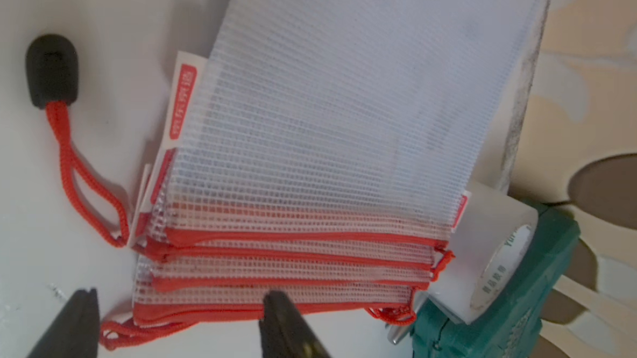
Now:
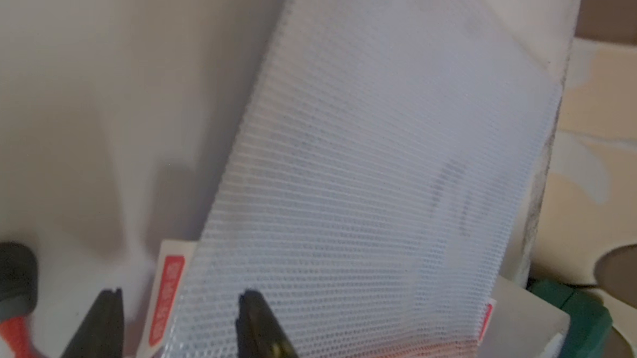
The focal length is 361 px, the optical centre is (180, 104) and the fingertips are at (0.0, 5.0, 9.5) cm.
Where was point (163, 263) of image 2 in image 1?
[179, 71]
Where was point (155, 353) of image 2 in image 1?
[175, 147]
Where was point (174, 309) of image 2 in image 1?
[187, 114]
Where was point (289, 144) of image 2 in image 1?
[285, 0]
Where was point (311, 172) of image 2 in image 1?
[304, 31]
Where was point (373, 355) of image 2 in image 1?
[355, 211]
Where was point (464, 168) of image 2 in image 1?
[446, 59]
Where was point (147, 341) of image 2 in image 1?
[168, 135]
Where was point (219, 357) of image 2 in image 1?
[224, 170]
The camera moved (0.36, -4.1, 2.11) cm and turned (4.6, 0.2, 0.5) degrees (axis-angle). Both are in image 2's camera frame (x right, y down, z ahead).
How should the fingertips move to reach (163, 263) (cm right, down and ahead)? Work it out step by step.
In image 1: (179, 71)
Lens distortion: small
Without the rotation = (179, 71) rotated by (-4.6, -0.2, -0.5) degrees = (178, 100)
Disparity in y = 100 − 263 = -163 px
Pixels from centre = 100 − 104 = -4 px
Depth = (focal length × move down − pixels from centre × move ahead) / disparity = (361 × (-4.1) − (-4) × 2.11) / (-163) = (-1480.1 − (-8.44)) / (-163) = -1471.66 / (-163) = 9.0 cm
Right of the camera ≈ -0.4 cm
Down from the camera ≈ 3.7 cm
Offset = (right, down, depth) − fingertips = (-0.4, 3.7, 9.0) − (0.0, 5.0, 9.5) = (-0.4, -1.3, -0.5) cm
Between the fingers? maybe
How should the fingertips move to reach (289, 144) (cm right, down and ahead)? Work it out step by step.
In image 1: (285, 0)
Lens distortion: small, but non-square pixels can throw off triangulation
Depth ≈ 11.9 cm
Right of the camera = (x − centre x) × depth / focal length = (289 − 180) × 11.9 / 361 = 3.6 cm
Down from the camera = (y − centre y) × depth / focal length = (144 − 104) × 11.9 / 361 = 1.3 cm
Offset = (right, down, depth) − fingertips = (3.6, 1.3, 11.9) − (0.0, 5.0, 9.5) = (3.6, -3.7, 2.4) cm
Between the fingers? no
